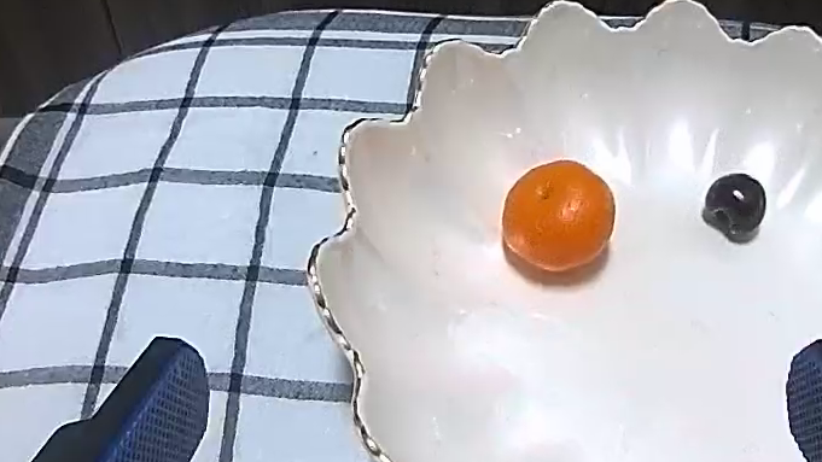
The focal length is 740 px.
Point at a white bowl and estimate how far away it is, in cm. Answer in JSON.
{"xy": [602, 425], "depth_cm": 26.1}
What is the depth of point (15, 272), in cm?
28.4
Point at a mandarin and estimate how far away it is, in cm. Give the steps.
Position in the image: (555, 223)
Edge pixels: (501, 217), (613, 217)
Size in pixels = 613 - 501 = 112 px
Physical size: about 4.5 cm
Distance from the camera = focal length * physical size / size in pixels = 740 * 4.5 / 112 = 29.7 cm
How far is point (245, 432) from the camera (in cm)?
25.2
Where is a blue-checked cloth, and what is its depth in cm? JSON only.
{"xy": [167, 196], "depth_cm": 32.5}
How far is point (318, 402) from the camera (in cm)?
26.5
